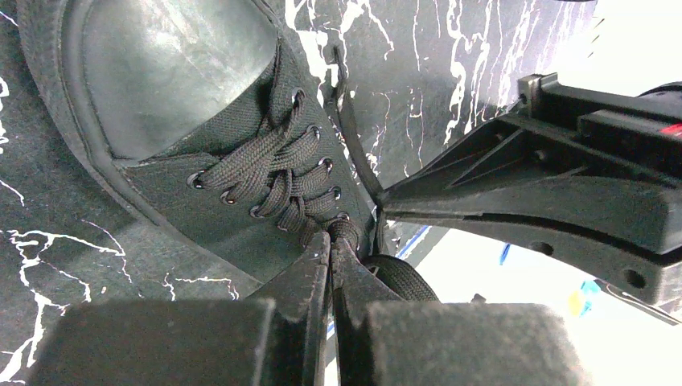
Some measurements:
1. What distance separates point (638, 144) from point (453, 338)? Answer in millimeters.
134 millimeters
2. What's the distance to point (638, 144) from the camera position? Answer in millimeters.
120 millimeters
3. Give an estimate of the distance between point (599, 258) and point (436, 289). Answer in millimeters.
429 millimeters
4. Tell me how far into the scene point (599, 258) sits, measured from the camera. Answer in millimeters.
134 millimeters
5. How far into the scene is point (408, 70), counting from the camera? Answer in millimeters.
249 millimeters
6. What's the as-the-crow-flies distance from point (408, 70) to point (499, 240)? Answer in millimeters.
142 millimeters
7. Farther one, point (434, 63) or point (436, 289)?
Point (436, 289)
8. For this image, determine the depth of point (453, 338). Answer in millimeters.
31 millimeters
